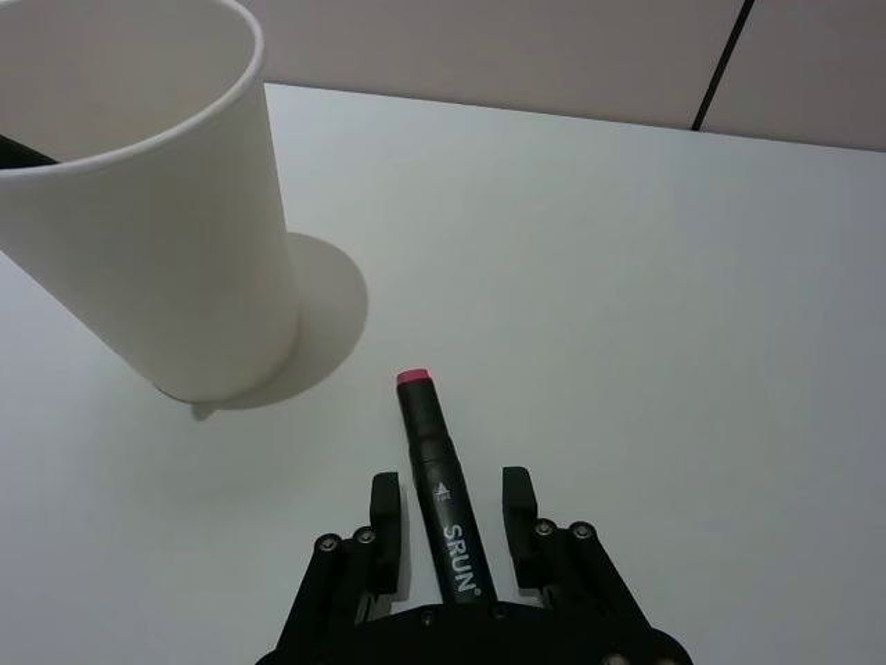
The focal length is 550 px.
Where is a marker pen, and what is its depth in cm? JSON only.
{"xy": [450, 525], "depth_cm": 16.5}
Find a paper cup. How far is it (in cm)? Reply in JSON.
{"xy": [152, 232], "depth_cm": 12.6}
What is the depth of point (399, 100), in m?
0.32
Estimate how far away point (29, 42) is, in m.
0.15
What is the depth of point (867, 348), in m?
0.22
